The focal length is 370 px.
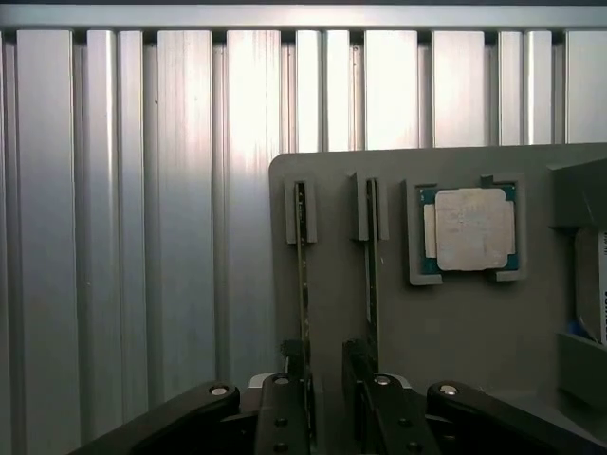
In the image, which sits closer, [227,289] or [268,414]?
[268,414]

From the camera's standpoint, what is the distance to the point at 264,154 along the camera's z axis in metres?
0.215

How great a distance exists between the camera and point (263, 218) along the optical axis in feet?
0.704

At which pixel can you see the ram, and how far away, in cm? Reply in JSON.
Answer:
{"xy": [303, 283], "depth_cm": 20.0}

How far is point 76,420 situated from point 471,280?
0.786 ft

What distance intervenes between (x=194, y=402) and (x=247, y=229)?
13.1 cm

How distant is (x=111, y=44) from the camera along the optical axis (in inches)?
8.37

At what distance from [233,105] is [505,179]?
157mm

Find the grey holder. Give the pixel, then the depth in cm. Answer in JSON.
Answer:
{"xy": [447, 359], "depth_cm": 21.1}

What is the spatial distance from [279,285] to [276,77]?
0.120 m

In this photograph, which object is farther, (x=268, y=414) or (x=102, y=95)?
(x=102, y=95)

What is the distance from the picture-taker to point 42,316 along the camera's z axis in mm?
211

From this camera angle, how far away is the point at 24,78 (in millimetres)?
211

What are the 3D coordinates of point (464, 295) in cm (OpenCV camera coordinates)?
(9.2, 3.6, 21.0)

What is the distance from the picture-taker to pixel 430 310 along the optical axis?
21.0 cm

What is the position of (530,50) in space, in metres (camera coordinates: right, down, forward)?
(0.136, -0.108, 0.220)

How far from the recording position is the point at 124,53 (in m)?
0.213

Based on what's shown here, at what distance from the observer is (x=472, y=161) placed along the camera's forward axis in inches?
8.33
